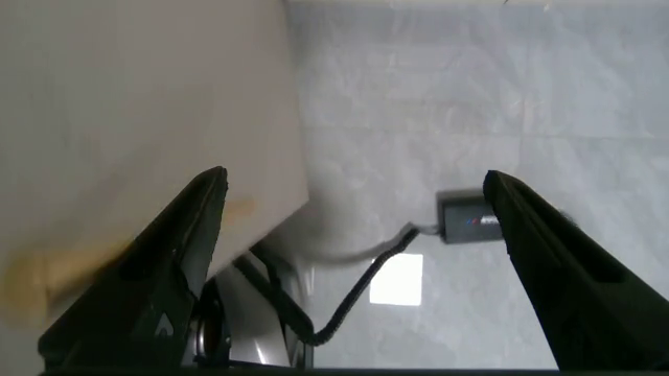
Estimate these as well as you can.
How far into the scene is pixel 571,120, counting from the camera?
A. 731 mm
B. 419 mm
A
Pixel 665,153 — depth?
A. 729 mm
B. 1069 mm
A
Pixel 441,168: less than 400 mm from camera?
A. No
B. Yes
A
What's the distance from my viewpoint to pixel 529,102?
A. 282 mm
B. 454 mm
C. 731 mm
C
